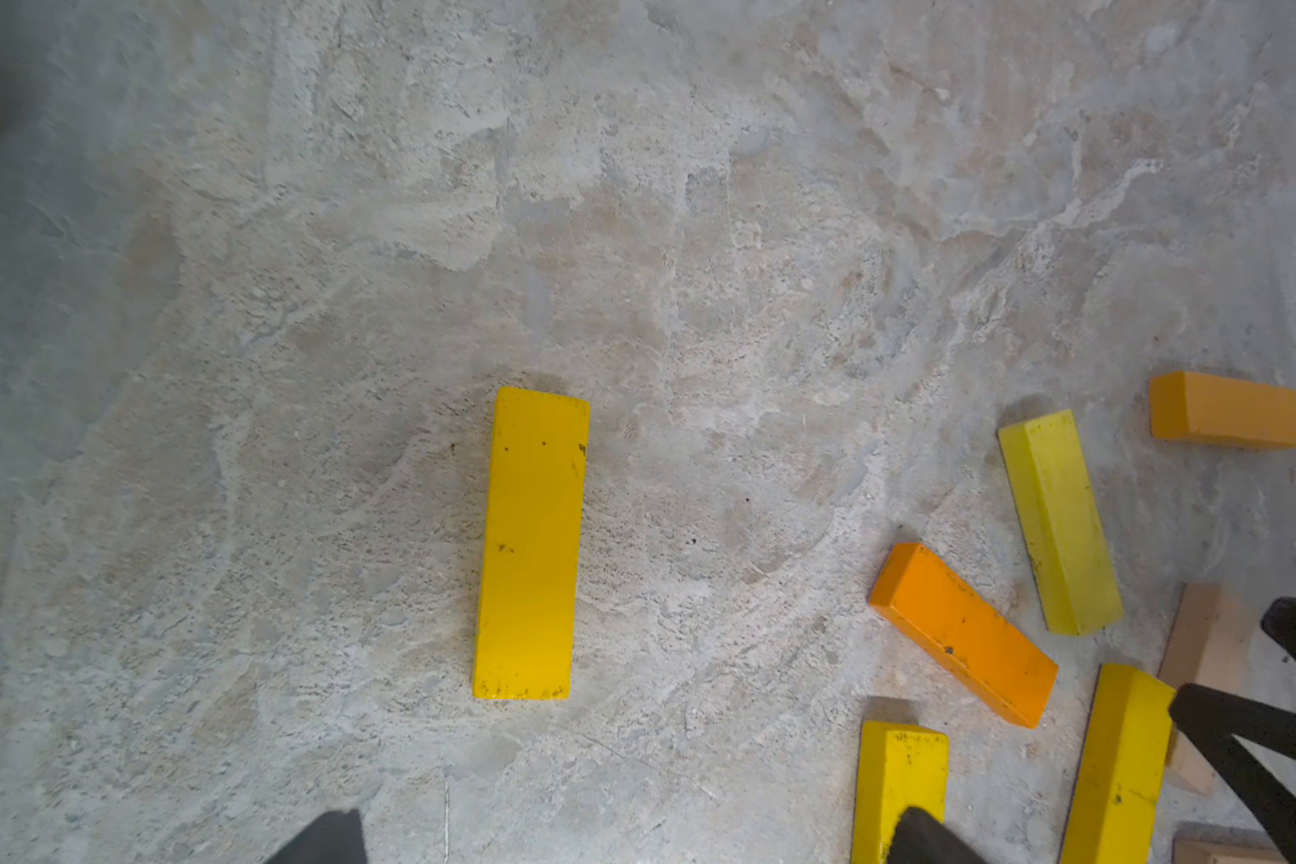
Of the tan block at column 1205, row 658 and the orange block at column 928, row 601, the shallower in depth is the orange block.
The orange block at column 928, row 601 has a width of 3.0cm.
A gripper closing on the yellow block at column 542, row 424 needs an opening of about 2.8cm.
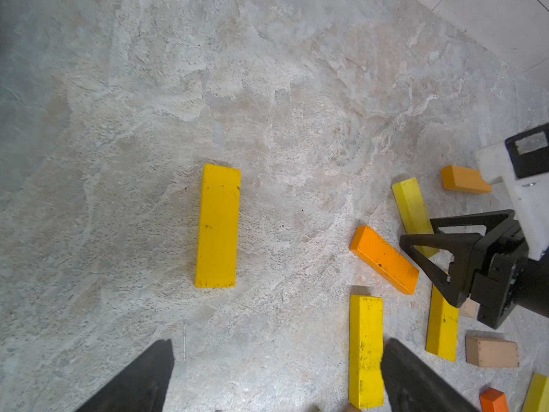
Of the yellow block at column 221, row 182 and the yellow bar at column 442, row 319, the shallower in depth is the yellow block.
